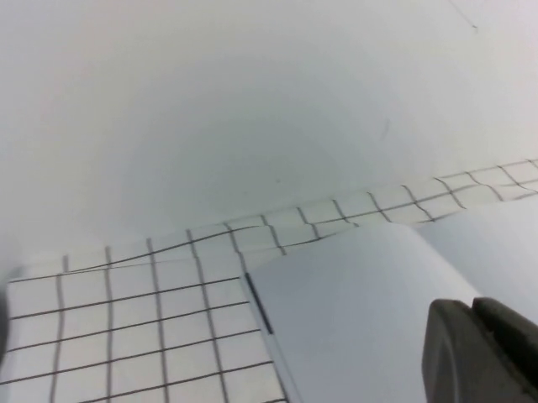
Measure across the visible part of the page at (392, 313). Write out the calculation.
Actual size ≈ 21.5 cm
Opposite edges: (270, 345), (477, 292)
Size in pixels = √((477 − 270)² + (345 − 292)²) = 214 px
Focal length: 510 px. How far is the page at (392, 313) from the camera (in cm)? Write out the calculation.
Depth = focal length × actual size ÷ size in pixels = 510 × 21.5 ÷ 214 = 51.2 cm
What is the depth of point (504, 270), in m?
0.543
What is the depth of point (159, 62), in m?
0.489
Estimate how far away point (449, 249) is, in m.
0.575
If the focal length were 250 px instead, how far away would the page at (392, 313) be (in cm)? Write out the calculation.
Depth = focal length × actual size ÷ size in pixels = 250 × 21.5 ÷ 214 = 25.1 cm
